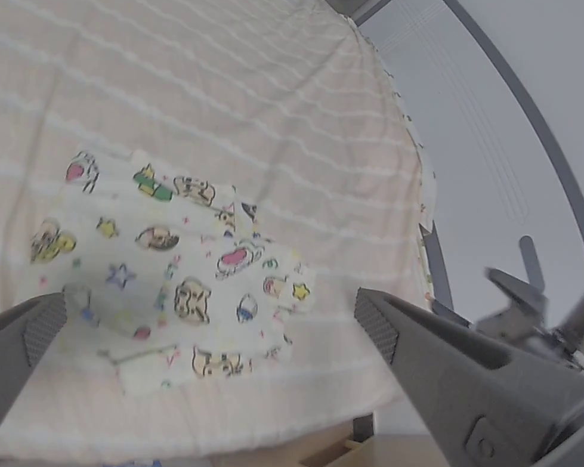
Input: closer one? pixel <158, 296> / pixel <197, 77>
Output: pixel <158, 296>
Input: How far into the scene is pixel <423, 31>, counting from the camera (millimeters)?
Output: about 1064 millimeters
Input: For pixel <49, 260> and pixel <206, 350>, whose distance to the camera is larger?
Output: pixel <206, 350>
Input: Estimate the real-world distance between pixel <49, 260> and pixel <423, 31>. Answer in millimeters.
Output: about 1398 millimeters
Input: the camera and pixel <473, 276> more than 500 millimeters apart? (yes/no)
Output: yes
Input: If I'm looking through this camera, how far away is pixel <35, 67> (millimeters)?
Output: about 238 millimeters
